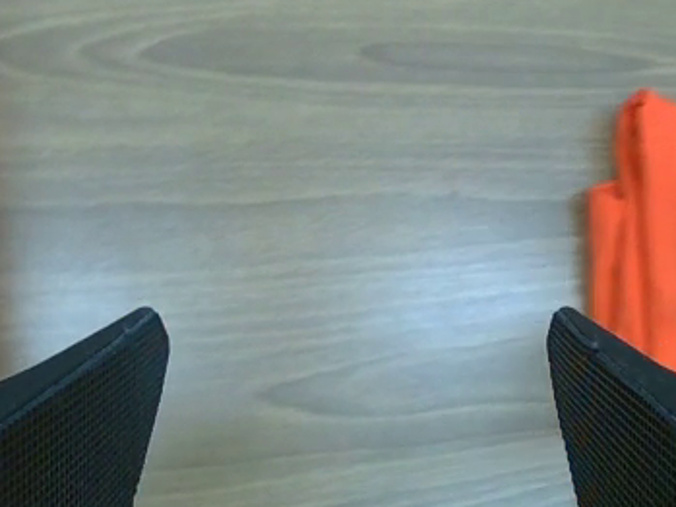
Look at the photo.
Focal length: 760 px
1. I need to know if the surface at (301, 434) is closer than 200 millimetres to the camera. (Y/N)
N
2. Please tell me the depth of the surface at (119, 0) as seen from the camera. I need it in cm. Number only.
32.1
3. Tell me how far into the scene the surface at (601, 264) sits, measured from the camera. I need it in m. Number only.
0.338
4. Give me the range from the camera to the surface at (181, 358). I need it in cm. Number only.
30.1
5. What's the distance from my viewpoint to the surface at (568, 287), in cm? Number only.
34.1
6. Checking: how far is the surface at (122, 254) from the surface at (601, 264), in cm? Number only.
20.7
